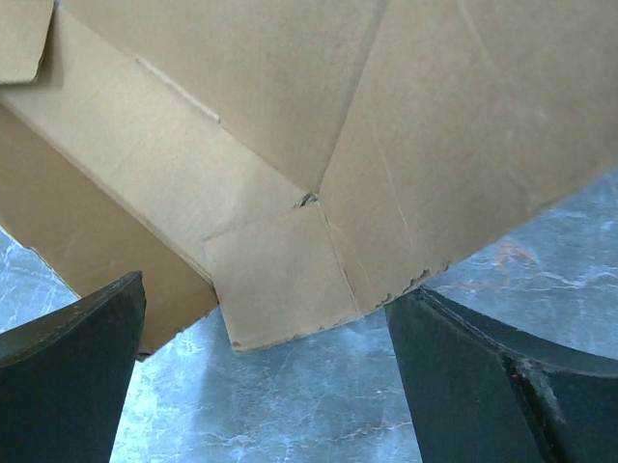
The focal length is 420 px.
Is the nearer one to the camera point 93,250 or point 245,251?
point 93,250

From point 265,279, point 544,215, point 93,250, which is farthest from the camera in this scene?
point 544,215

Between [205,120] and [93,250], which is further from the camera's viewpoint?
[205,120]

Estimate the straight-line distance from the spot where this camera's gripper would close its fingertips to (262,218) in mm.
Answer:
46

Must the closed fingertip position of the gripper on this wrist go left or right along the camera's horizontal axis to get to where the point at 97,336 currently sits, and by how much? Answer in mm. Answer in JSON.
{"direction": "left", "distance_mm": 38}

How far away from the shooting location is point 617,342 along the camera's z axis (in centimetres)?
19.2

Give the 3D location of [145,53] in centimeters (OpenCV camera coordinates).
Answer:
(-8.0, -8.8, 19.8)

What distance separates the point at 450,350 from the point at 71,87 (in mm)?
214

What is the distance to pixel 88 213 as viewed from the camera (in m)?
0.174

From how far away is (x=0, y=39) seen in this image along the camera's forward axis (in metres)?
0.200

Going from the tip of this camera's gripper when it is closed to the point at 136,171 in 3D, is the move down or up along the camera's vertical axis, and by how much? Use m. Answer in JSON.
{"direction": "up", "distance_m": 0.047}

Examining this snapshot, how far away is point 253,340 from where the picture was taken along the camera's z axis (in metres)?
0.178

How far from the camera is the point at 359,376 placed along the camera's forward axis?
18.5 cm

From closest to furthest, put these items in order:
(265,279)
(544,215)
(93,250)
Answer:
(93,250) → (265,279) → (544,215)

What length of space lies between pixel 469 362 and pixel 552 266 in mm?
133

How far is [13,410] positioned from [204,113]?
0.519 ft

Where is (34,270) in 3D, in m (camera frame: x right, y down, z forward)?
(-0.134, 0.019, 0.190)

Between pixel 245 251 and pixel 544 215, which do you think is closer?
pixel 245 251

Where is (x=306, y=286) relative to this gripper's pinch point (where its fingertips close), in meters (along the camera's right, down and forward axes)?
(0.015, 0.006, 0.028)

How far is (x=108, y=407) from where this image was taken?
4.31 inches

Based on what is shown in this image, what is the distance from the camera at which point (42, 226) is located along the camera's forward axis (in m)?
0.152

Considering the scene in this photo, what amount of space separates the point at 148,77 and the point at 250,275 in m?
0.114

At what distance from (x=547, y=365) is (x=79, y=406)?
0.316 ft

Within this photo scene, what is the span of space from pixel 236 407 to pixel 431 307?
11.0cm

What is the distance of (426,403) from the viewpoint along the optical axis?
0.374 ft

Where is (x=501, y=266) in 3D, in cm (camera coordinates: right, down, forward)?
(8.7, 1.6, 19.8)

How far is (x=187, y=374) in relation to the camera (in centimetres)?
18.3
